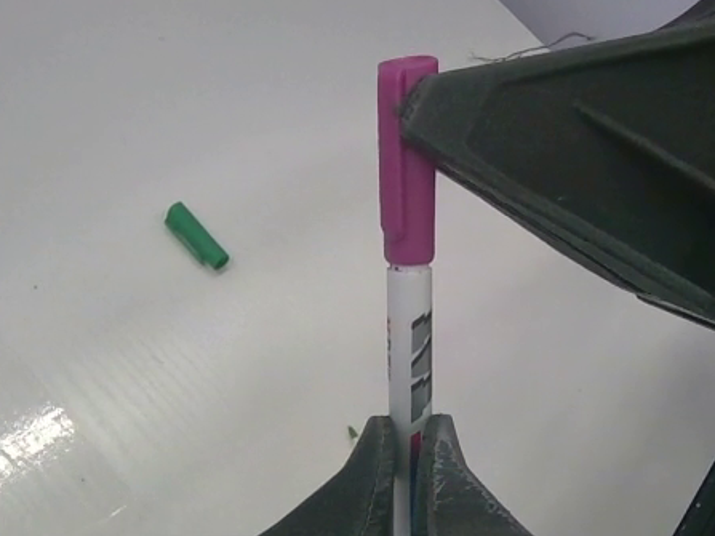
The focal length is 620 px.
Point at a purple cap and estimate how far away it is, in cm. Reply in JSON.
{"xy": [405, 159], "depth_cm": 12.1}
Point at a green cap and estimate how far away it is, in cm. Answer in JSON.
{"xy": [197, 237], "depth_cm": 33.8}
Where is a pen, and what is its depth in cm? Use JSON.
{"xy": [411, 343], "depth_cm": 13.0}
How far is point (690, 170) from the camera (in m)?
0.130
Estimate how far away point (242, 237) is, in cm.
35.9
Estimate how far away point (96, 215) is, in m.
0.329
